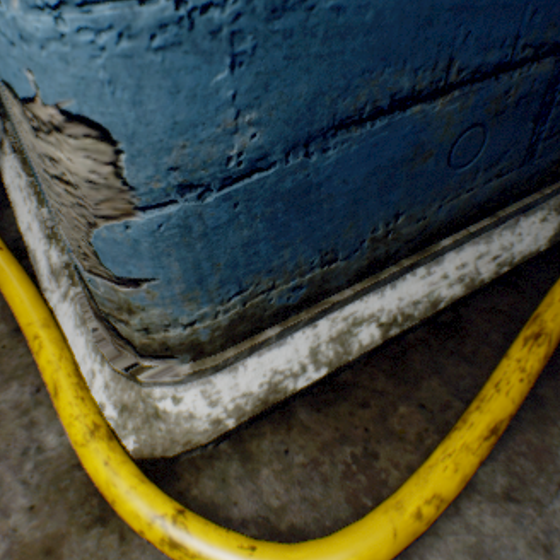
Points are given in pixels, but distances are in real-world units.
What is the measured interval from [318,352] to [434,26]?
29.6 inches

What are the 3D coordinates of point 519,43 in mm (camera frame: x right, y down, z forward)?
(495, -491, 1073)

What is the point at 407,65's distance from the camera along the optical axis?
95cm

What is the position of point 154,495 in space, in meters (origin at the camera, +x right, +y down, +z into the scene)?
(-0.24, 0.40, 1.10)

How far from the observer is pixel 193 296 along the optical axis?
105 cm

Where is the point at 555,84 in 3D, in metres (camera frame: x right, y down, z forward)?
(0.65, -0.46, 1.24)

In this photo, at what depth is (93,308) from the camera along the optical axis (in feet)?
3.88

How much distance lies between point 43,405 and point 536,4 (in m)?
1.39

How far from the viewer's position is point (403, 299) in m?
1.40

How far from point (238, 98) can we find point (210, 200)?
7.3 inches

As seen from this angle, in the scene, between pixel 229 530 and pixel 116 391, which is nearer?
pixel 229 530

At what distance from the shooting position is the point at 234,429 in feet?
4.13

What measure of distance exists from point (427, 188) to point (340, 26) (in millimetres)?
520

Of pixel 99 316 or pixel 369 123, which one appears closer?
pixel 369 123

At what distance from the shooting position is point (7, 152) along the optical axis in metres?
1.87

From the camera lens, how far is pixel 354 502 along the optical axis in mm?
1177

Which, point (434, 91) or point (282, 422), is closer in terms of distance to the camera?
point (434, 91)

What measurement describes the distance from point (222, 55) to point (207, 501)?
34.8 inches

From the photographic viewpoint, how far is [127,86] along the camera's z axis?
2.32ft

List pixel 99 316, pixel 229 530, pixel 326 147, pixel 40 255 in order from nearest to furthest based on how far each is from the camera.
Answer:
pixel 326 147 < pixel 229 530 < pixel 99 316 < pixel 40 255

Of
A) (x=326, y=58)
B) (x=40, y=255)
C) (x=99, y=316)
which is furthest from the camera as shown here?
(x=40, y=255)

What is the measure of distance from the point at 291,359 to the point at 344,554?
400 millimetres

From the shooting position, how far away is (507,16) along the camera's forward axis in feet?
3.28
